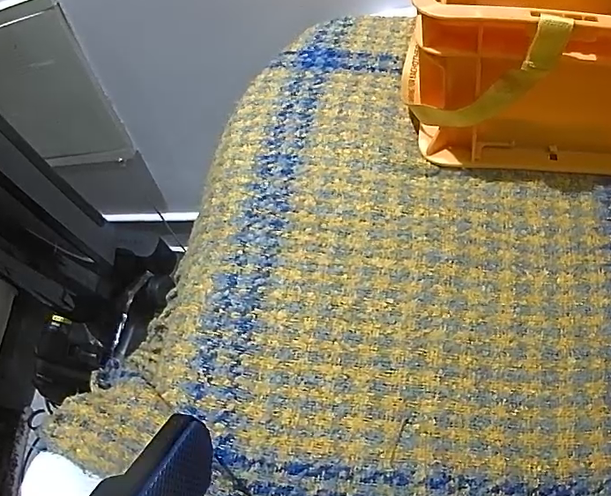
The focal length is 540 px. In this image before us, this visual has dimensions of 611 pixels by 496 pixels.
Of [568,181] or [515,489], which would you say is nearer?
[515,489]

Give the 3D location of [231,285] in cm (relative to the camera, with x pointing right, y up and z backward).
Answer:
(-4.6, -2.3, -33.2)

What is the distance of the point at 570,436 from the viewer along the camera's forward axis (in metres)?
0.24

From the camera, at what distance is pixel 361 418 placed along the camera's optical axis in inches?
10.68

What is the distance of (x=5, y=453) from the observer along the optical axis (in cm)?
97.8

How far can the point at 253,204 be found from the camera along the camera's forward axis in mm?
363

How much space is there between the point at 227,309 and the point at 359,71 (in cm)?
22.0

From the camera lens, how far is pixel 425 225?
326mm

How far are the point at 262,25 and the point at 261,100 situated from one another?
32.9 cm

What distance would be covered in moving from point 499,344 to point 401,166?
0.14 metres

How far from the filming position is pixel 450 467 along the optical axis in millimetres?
245

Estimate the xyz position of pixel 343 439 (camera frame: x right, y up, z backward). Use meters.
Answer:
(0.017, -0.098, -0.268)

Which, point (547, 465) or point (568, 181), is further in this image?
point (568, 181)

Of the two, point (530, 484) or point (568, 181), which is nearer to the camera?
point (530, 484)

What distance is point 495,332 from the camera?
0.28 metres

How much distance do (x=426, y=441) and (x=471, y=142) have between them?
0.20 meters

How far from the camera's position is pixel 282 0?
648 mm

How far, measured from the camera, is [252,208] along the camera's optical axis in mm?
361

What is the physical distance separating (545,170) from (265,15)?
0.48m

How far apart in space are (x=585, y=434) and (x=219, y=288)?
0.23 m

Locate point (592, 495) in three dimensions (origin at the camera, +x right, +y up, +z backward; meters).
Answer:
(0.134, -0.123, -0.217)
